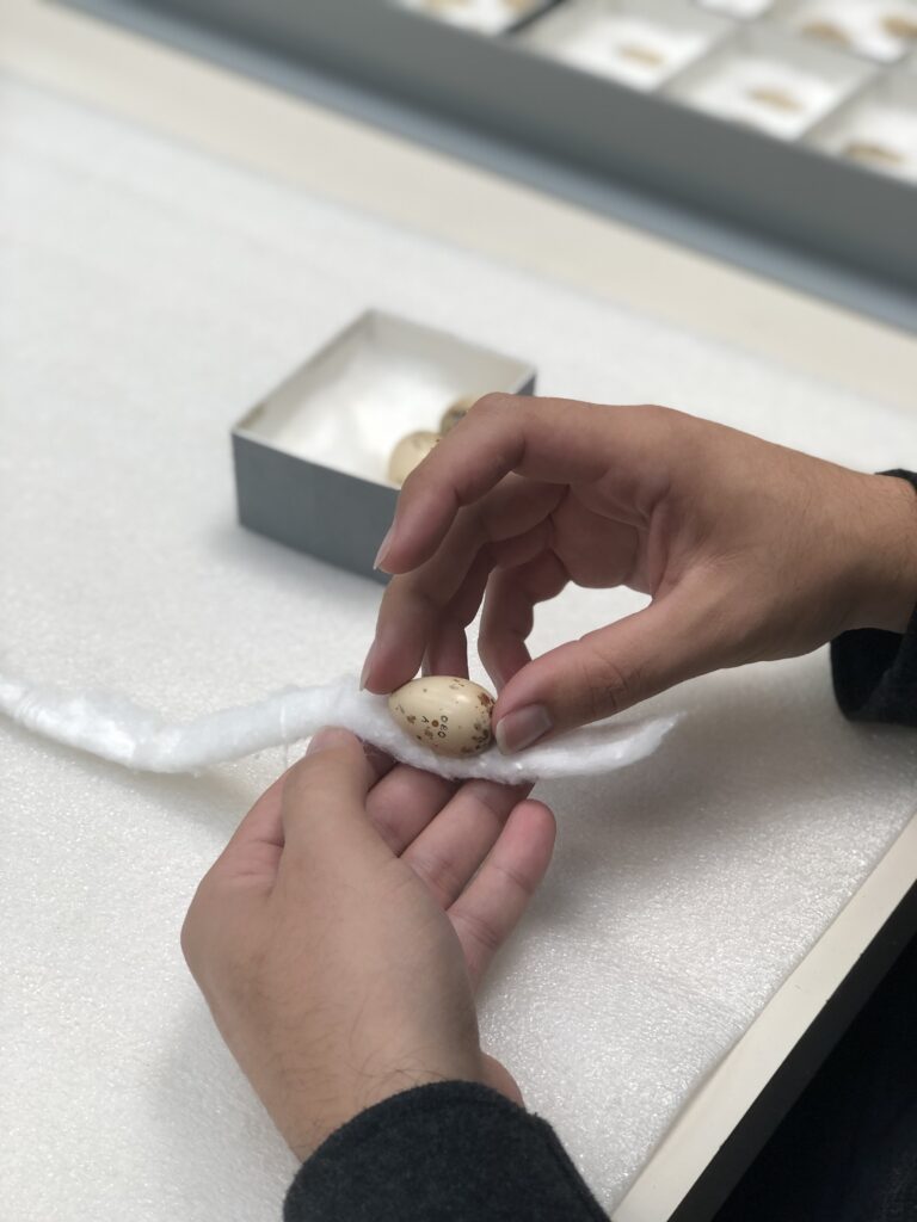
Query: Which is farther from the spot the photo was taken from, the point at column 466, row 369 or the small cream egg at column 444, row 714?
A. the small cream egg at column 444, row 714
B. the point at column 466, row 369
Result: B. the point at column 466, row 369
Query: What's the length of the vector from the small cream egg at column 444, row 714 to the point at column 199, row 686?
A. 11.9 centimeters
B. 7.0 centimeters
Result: A. 11.9 centimeters
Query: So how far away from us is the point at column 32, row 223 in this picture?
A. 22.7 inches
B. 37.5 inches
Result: B. 37.5 inches
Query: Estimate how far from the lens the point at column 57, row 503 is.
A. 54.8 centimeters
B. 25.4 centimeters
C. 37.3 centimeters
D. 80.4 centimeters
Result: D. 80.4 centimeters
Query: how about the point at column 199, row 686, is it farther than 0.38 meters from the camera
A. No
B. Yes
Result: B. Yes
